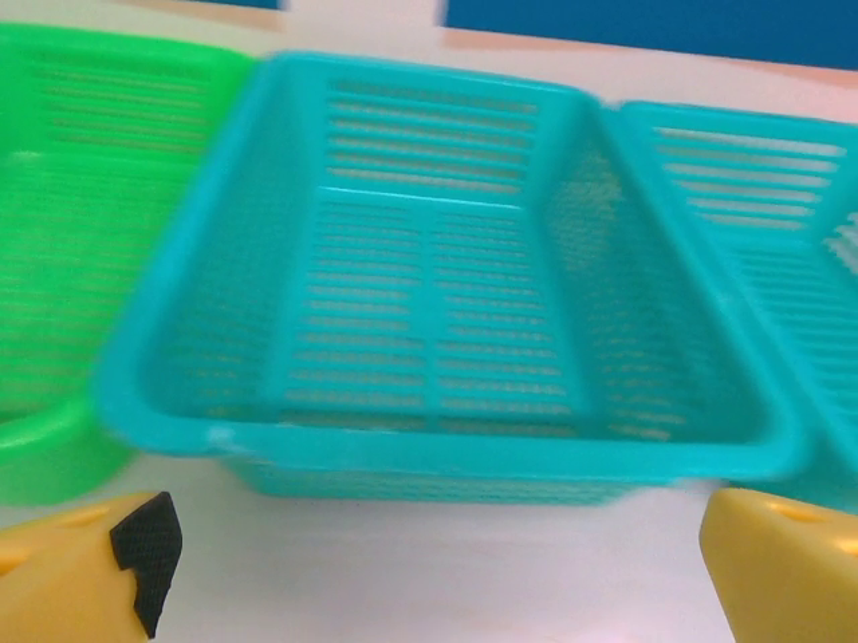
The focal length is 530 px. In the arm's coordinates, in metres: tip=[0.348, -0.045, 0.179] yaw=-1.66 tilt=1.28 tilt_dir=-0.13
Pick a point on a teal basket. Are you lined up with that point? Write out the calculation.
Teal basket: pixel (418, 288)
Going straight down, the gripper lands: below the picture
Offset right in the picture ≈ 0.008 m
Offset up in the picture ≈ 0.248 m
Picture right, in the arm's axes = (cos(yaw), sin(yaw)) = (cos(-1.66), sin(-1.66)) = (-0.089, -0.996)
Picture up, in the arm's axes = (-sin(yaw), cos(yaw)) = (0.996, -0.089)
Move = offset right × picture right + offset up × picture up = 0.008 × (-0.089, -0.996) + 0.248 × (0.996, -0.089) = (0.246, -0.030) m
Goal = tip + move = (0.348, -0.045) + (0.246, -0.030) = (0.594, -0.075) m
Distance to move = √(0.246² + (-0.030)²) = 0.248 m
Lined up (within 0.02 m)? 0.248 ≥ 0.02, so no
